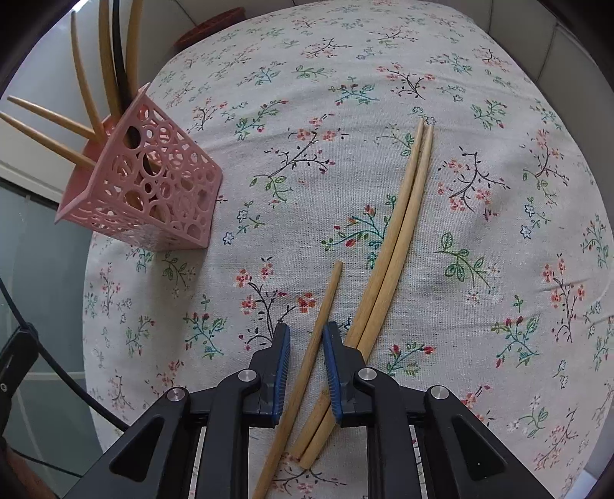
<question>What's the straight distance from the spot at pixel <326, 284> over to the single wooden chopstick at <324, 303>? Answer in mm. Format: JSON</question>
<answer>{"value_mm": 11}</answer>
